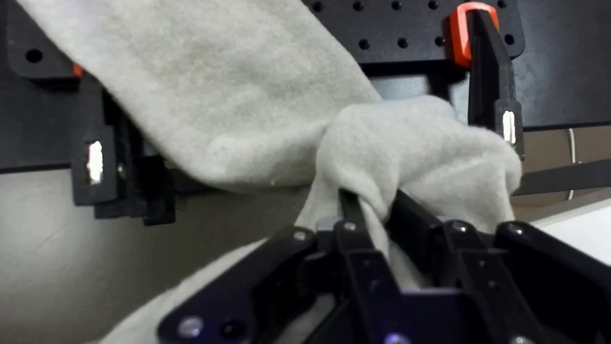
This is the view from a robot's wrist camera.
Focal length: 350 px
- Which of the two, the spot at pixel (62,37) or the black perforated plate at (405,28), is further from the camera? Answer in a sentence.
- That's the black perforated plate at (405,28).
- Guess how far the spot at pixel (42,26) is from the lens. Roughly is fine. Tell me briefly.
- Around 159 millimetres.
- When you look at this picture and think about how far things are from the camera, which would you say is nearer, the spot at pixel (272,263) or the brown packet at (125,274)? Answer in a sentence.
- I don't see the brown packet anywhere in the frame.
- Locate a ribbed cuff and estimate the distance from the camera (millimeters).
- I'd need a view that shows the ribbed cuff, and this one doesn't.
- What is the distance between the camera and the spot at pixel (474,242)? Roughly is fine. Tell me briefly.
- Roughly 113 millimetres.
